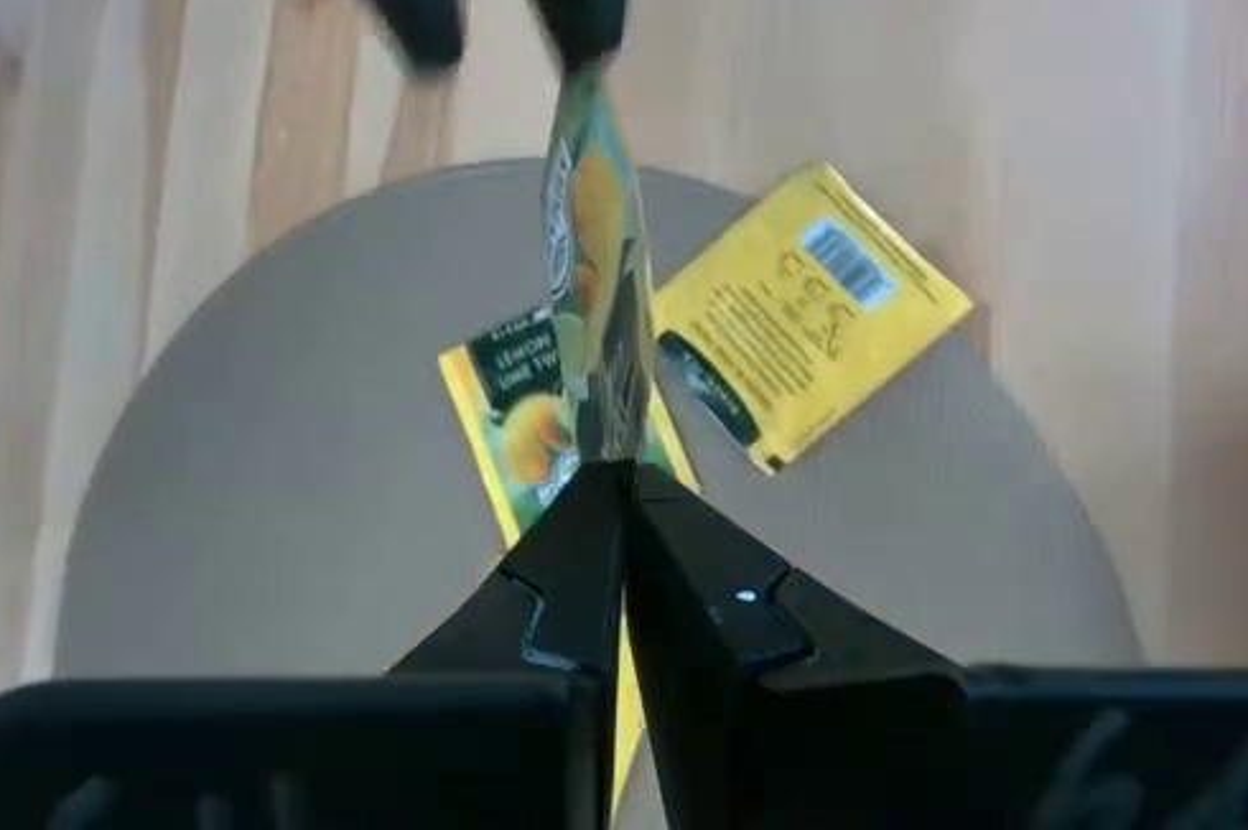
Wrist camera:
Query: Test: the yellow tea packet at [806, 306] width greater than 5 cm?
Result: yes
Query: Please estimate how far the barcode at [829, 243] lies from the yellow tea packet at [806, 306]. Report lengths in centimeters.
Result: 2.0 cm
Query: Depth to the yellow tea packet at [806, 306], please. Report lengths in centimeters.
Result: 24.4 cm
